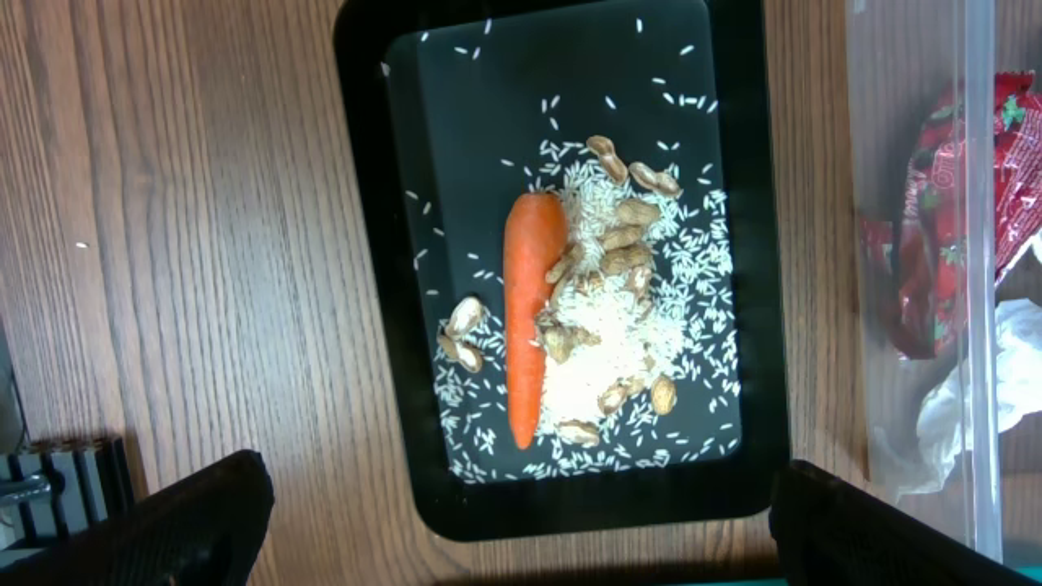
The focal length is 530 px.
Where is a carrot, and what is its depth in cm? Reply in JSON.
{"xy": [538, 225], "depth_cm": 25.4}
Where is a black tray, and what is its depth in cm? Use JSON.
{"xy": [713, 489], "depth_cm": 29.0}
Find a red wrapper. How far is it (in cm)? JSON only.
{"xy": [917, 275], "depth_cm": 23.9}
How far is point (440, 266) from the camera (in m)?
0.28
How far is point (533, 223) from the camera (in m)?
0.25
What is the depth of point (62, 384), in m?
0.31
